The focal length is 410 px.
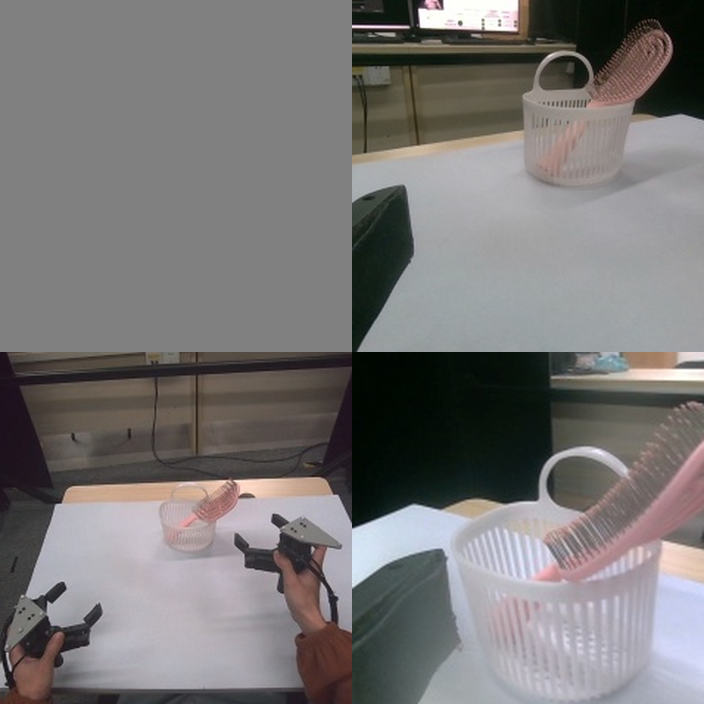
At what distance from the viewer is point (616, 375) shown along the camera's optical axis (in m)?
1.644

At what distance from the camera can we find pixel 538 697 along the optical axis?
26.5 centimetres

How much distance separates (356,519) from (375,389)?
1.401 ft

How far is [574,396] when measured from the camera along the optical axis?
1217 millimetres

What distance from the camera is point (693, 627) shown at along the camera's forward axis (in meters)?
0.301

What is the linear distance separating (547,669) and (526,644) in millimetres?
20

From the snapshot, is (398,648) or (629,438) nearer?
(398,648)

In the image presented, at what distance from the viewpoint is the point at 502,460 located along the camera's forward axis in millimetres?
1489

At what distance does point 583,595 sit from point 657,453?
0.273 feet

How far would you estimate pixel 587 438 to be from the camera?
168.8 cm

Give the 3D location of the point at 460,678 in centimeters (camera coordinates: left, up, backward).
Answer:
(4.4, -10.3, -29.5)

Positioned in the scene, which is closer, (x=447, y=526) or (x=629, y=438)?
(x=447, y=526)

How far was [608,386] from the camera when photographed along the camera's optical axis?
1.233 metres

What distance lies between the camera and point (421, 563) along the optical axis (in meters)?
0.083

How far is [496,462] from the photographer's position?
1.509 metres

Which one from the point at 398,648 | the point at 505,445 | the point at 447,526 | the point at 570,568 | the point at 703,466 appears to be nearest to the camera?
the point at 398,648

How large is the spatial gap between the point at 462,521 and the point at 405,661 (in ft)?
1.586

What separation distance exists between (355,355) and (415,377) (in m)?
0.207

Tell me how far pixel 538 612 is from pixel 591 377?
1562mm

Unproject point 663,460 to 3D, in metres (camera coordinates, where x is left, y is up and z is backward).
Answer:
(-0.059, 0.029, -0.172)

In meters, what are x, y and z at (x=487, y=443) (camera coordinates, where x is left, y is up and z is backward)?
(0.134, 0.295, -1.502)

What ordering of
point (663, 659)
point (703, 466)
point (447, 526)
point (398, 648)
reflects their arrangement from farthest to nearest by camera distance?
1. point (447, 526)
2. point (663, 659)
3. point (703, 466)
4. point (398, 648)
